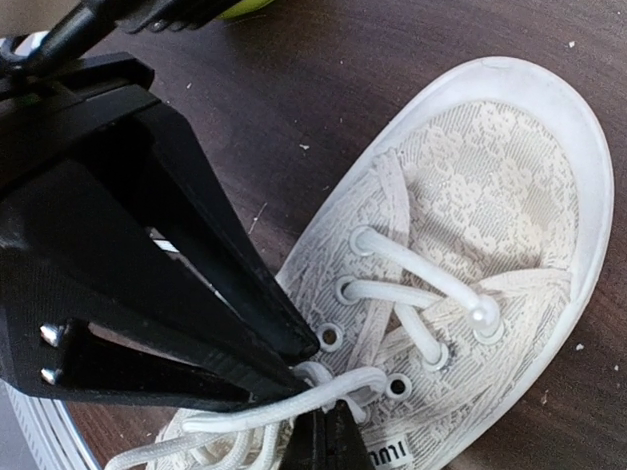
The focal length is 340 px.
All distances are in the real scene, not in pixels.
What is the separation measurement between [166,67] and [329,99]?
0.17m

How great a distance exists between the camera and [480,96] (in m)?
0.09

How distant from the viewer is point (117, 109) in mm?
64

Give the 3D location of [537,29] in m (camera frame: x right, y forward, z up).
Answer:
(0.122, 0.133, 0.112)

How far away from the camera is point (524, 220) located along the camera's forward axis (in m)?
0.09

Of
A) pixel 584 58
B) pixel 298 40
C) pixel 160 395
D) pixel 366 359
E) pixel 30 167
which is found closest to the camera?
pixel 30 167

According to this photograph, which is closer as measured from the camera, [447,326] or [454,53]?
[447,326]

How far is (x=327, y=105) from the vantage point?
0.17 meters

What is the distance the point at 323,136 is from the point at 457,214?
0.09 meters

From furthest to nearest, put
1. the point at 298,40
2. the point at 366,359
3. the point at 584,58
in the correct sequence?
the point at 298,40, the point at 584,58, the point at 366,359

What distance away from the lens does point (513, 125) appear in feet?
0.28

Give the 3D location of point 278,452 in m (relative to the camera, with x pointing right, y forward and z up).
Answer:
(-0.011, 0.087, -0.065)

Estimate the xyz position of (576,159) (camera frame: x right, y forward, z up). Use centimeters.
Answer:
(7.6, 7.6, 2.2)

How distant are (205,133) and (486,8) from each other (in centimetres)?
19.0

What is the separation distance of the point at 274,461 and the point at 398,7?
23.1cm

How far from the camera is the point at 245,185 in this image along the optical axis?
0.596ft

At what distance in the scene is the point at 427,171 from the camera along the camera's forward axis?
0.10m

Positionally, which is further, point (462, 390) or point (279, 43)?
point (279, 43)

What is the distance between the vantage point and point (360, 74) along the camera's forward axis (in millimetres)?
169

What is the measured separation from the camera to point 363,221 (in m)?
0.10

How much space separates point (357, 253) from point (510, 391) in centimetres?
6.1

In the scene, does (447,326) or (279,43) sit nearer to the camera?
(447,326)
